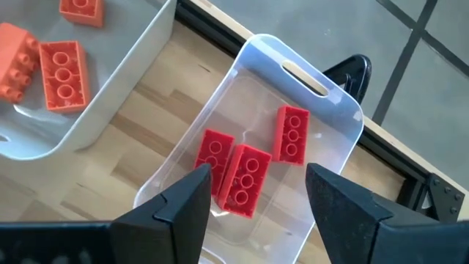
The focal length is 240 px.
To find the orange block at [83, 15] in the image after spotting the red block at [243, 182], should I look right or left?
left
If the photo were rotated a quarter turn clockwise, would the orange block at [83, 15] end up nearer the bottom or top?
top
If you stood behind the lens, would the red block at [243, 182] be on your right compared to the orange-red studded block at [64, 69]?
yes
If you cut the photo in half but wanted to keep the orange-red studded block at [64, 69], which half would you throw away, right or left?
right
